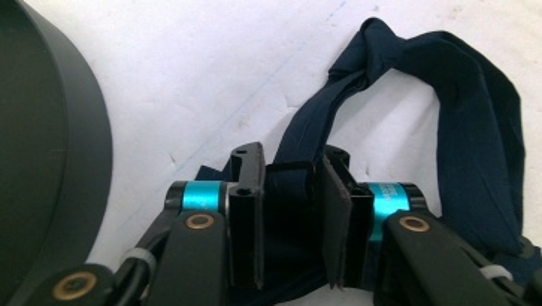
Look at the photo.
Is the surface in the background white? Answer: Yes, it's mostly white.
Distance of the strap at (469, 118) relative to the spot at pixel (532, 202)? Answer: 0.05 m
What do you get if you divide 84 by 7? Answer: Dividing 84 by 7 gives 12.
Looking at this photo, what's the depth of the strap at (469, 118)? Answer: 0.10 m
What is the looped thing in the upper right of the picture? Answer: A dark navy fabric strap or band.
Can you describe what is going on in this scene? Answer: A robot gripper with two black jaws is positioned around part of a dark navy length of fabric on a white surface. The fabric loops up and around to the right. A large dark object with a curved edge fills the left side of the view.
